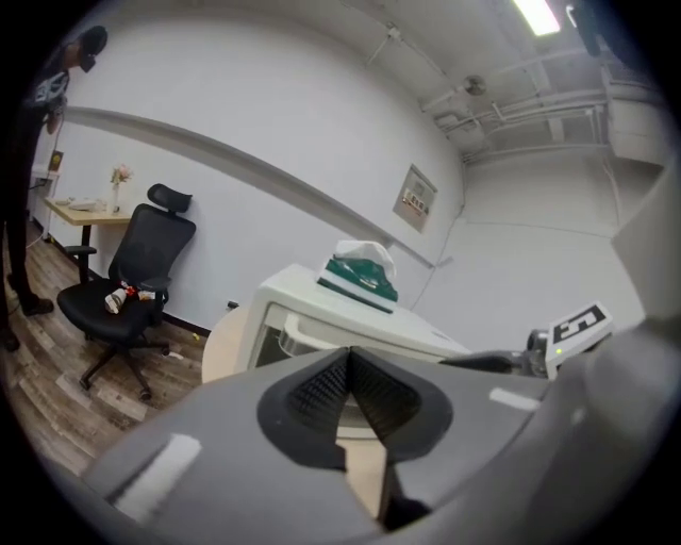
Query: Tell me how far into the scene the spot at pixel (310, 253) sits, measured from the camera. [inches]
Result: The spot at pixel (310, 253) sits about 50 in away.
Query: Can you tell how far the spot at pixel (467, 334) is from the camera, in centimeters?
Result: About 114 cm from the camera.
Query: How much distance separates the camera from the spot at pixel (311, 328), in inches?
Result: The camera is 7 in from the spot at pixel (311, 328).
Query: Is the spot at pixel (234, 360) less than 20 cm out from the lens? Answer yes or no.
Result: no
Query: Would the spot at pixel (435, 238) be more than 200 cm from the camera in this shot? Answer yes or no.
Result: no
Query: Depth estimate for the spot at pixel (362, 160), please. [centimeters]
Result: Estimated at 112 cm.
